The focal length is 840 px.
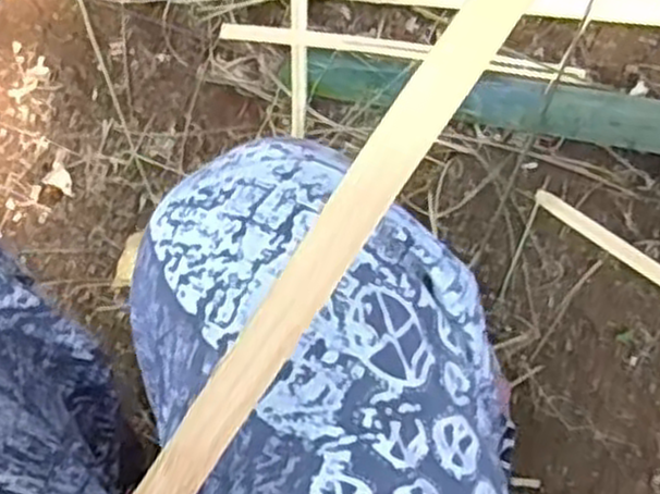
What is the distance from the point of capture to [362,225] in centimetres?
26.8

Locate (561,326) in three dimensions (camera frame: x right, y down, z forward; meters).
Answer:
(0.205, 0.067, 0.779)

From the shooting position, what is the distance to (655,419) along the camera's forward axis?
2.501ft

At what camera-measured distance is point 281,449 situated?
0.331 meters

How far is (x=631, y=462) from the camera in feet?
2.467

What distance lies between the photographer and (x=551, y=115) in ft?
2.456

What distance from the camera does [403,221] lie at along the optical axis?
0.356 m

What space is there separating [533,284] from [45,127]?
489 millimetres

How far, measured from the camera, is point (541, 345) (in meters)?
0.774

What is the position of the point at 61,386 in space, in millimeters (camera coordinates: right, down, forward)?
(-126, 64, 399)

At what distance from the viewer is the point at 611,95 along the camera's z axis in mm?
743

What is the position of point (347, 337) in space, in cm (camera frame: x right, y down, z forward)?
(0.6, 3.3, 32.8)

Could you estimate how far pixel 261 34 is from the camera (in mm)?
815

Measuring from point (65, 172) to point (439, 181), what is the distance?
35.8 centimetres

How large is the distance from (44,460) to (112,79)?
52.3 cm
